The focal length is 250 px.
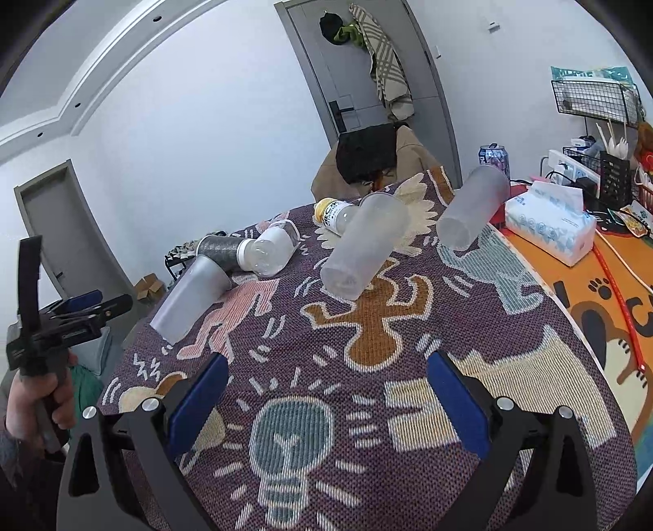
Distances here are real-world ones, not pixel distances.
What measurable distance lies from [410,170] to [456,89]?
983 mm

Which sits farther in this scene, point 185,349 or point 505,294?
point 185,349

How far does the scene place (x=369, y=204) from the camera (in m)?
0.356

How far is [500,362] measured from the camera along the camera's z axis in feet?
0.554

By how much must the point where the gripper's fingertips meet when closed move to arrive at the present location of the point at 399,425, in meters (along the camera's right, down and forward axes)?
(0.056, 0.077, 0.036)

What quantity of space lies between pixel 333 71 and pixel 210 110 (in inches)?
36.30

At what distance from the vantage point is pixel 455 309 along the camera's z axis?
0.786 ft

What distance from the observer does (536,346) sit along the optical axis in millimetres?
161

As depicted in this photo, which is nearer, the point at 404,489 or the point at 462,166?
the point at 404,489

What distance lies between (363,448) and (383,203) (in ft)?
1.012

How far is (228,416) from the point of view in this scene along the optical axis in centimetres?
21.7

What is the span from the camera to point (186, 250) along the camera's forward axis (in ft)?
6.042

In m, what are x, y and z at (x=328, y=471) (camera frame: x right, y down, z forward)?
(0.002, 0.146, 0.151)

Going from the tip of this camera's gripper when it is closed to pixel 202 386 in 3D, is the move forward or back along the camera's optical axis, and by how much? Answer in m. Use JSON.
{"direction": "back", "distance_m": 0.046}

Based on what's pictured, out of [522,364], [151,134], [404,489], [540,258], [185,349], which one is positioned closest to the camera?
[404,489]

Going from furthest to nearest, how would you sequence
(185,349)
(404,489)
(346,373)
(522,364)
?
(185,349) > (346,373) > (522,364) > (404,489)

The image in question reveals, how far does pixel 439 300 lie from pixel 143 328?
0.507m

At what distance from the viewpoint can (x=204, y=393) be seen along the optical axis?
3.31 inches

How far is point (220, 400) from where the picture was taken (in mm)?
235

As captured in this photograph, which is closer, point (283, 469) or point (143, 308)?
point (283, 469)

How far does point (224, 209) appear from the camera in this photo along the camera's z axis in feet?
6.044

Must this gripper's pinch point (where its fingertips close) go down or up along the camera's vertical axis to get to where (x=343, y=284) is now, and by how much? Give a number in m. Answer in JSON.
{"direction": "up", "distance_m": 0.031}

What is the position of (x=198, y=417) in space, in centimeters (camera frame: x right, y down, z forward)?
(-4.9, 5.2, 7.6)

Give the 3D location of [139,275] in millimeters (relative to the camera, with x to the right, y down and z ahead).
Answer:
(-2105, -54, 2262)

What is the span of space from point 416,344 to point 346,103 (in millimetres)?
1684

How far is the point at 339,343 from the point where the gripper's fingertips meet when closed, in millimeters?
135

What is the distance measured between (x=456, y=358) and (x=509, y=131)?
1218mm
